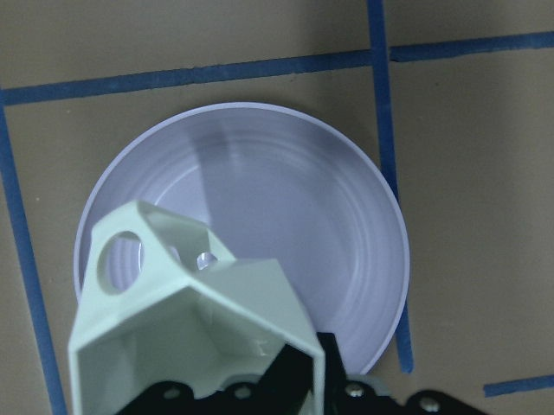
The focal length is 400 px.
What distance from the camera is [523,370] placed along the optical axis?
0.938ft

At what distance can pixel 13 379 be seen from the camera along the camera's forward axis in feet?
0.871

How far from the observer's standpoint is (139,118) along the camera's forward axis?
0.247 metres

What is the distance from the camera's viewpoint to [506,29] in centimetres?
25.2

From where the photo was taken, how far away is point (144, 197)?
0.805ft

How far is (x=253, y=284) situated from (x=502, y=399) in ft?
0.766

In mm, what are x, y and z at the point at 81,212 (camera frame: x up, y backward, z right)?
(-3, -253, -126)

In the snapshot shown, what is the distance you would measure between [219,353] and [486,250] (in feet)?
0.620

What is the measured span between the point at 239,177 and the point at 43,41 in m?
0.141

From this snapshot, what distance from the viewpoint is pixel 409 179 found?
262mm

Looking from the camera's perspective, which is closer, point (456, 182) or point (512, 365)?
point (456, 182)

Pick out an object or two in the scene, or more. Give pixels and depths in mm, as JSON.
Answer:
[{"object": "cup", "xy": [191, 321], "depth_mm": 198}]

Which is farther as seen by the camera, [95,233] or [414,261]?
[414,261]

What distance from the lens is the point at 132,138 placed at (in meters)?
0.248

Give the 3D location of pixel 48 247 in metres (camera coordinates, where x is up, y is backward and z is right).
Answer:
(-0.026, -0.255, -0.148)

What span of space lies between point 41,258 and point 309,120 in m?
0.191

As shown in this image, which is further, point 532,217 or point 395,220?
point 532,217

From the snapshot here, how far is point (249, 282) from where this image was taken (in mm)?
171
